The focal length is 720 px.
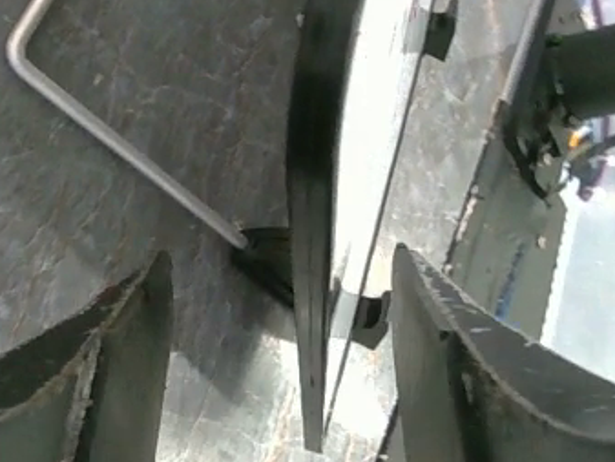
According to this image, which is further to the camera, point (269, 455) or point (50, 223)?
point (269, 455)

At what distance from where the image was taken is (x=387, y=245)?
13.17 inches

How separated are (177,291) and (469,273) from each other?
210mm

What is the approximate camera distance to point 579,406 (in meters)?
0.075

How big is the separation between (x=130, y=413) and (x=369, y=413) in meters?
0.216

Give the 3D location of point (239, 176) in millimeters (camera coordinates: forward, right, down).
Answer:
(261, -25, -20)

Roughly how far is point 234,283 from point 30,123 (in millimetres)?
92

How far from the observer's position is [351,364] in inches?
11.92

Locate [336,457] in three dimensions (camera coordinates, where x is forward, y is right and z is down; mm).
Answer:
(291, 11, 89)

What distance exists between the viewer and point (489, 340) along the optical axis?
97mm

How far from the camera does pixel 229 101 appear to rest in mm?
260

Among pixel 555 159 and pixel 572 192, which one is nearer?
pixel 555 159

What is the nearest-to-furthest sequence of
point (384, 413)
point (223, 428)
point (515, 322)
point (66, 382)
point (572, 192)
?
1. point (66, 382)
2. point (223, 428)
3. point (384, 413)
4. point (515, 322)
5. point (572, 192)

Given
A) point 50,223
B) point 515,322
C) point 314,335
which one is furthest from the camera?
point 515,322

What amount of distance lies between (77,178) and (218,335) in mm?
74

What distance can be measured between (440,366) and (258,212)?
0.173m

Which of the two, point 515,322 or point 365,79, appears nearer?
point 365,79

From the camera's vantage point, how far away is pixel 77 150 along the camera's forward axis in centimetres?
20.8

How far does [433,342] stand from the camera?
0.106 metres

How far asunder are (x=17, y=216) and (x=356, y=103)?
136 mm

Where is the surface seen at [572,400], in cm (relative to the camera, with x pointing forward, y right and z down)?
(7.7, 2.8, 1.8)

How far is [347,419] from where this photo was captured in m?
0.298

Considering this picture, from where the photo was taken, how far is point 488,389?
8.3 centimetres
